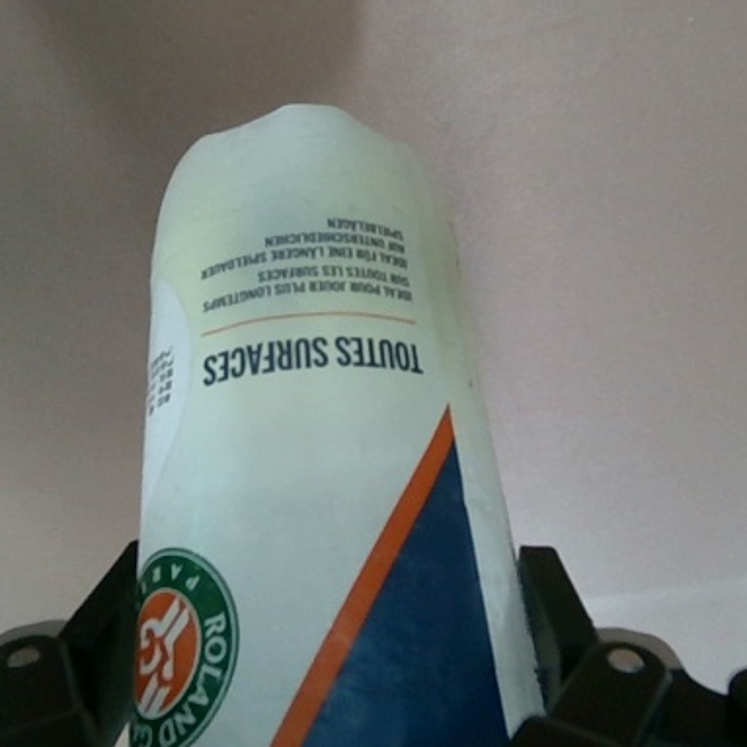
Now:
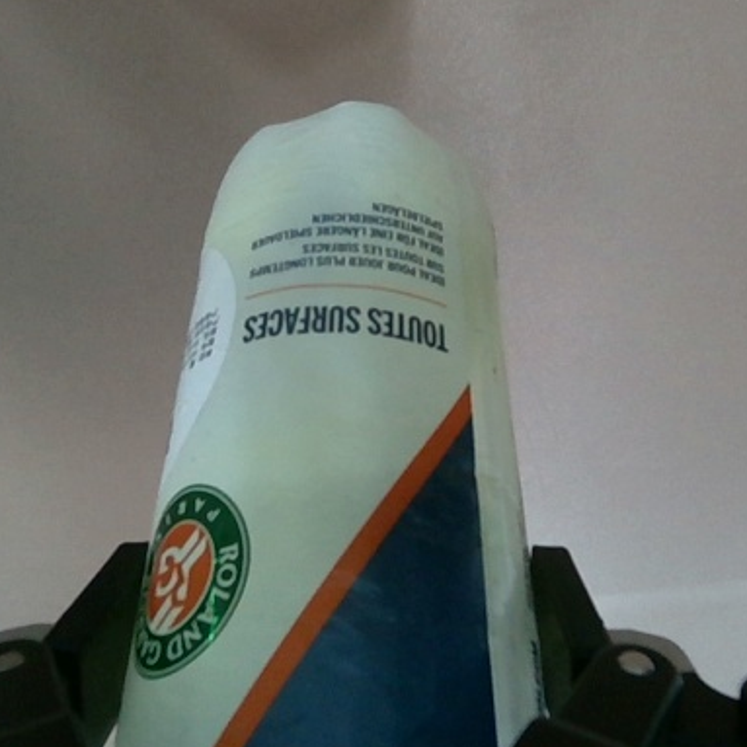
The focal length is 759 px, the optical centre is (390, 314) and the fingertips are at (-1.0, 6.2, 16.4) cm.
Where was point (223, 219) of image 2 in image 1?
[168, 245]
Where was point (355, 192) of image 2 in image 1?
[308, 208]
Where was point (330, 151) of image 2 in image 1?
[276, 163]
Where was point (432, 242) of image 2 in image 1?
[393, 255]
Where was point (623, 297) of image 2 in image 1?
[595, 305]
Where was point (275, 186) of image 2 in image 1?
[221, 206]
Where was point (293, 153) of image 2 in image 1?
[236, 167]
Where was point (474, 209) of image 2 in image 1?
[433, 210]
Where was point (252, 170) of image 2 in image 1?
[194, 189]
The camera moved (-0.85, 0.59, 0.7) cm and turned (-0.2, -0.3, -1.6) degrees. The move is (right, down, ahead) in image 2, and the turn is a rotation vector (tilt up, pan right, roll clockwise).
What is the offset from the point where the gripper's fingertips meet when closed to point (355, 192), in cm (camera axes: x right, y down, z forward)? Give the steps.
Same point in image 1: (308, 208)
Lens distortion: small
Corrected for the turn = (308, 208) rotated by (0.2, 0.3, 1.6) degrees = (315, 203)
Shift in x = 315 - 355 = -40 px
Pixels from centre = 315 - 390 = -75 px
Depth = (focal length * move right - pixels from centre * move ahead) / shift = (759 * (-0.85) - (-75) * 0.7) / (-40) = (-645.15 - (-52.5)) / (-40) = -592.65 / (-40) = 14.8 cm
Right of the camera = (x - centre x) * depth / focal length = (355 - 390) * 14.8 / 759 = -0.7 cm
Down from the camera = (y - centre y) * depth / focal length = (192 - 314) * 14.8 / 759 = -2.4 cm
From the fingertips = (right, down, depth) - fingertips = (-0.7, -2.4, 14.8) - (-1.0, 6.2, 16.4) = (0.3, -8.6, -1.6) cm
Would the fingertips close on that exact spot? no
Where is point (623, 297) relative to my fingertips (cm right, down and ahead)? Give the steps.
Same point in image 1: (595, 305)
Lens distortion: small
Corrected for the turn = (595, 305) rotated by (0.2, 0.3, 1.6) degrees = (599, 308)
Shift in x = 599 - 623 = -24 px
Pixels from centre = 599 - 390 = 209 px
Depth = (focal length * move right - pixels from centre * move ahead) / shift = (759 * (-0.85) - 209 * 0.7) / (-24) = (-645.15 - 146.3) / (-24) = -791.45 / (-24) = 33.0 cm
Right of the camera = (x - centre x) * depth / focal length = (623 - 390) * 33.0 / 759 = 10.1 cm
Down from the camera = (y - centre y) * depth / focal length = (297 - 314) * 33.0 / 759 = -0.7 cm
From the fingertips = (right, down, depth) - fingertips = (10.1, -0.7, 33.0) - (-1.0, 6.2, 16.4) = (11.1, -6.9, 16.6) cm
Would the fingertips close on that exact spot? no
